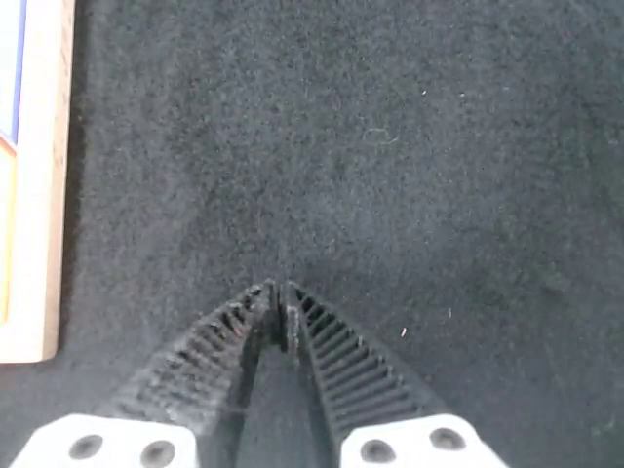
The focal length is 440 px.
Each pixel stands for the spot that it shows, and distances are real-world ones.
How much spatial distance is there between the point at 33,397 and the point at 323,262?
0.095m

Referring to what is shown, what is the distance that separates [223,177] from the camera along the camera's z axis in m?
0.140

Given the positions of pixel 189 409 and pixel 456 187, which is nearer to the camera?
pixel 189 409

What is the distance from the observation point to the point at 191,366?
93 mm

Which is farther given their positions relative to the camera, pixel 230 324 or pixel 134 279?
pixel 134 279

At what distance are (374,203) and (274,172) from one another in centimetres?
3.3

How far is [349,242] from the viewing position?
13.9 cm

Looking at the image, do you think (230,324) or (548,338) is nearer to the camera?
(230,324)

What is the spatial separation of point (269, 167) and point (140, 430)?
0.284ft

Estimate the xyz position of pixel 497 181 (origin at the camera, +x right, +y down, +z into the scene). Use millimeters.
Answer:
(61, -14, 141)

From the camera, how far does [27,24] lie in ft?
0.452

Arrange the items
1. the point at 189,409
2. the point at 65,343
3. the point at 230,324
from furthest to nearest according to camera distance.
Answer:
the point at 65,343 > the point at 230,324 > the point at 189,409

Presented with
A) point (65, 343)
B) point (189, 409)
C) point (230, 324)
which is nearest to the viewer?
point (189, 409)

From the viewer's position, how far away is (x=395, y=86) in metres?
0.151

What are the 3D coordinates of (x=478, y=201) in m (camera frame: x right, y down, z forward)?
(0.054, -0.008, 0.140)

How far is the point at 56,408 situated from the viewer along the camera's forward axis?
0.433 feet

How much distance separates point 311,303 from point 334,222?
3.2 cm

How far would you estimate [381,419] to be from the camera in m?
0.082

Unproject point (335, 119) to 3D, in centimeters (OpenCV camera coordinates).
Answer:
(1.0, -3.5, 14.4)

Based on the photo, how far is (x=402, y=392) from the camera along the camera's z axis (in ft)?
0.287

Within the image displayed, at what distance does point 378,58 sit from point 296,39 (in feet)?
0.094

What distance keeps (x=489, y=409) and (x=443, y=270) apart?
45mm

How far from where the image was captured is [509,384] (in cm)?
13.7
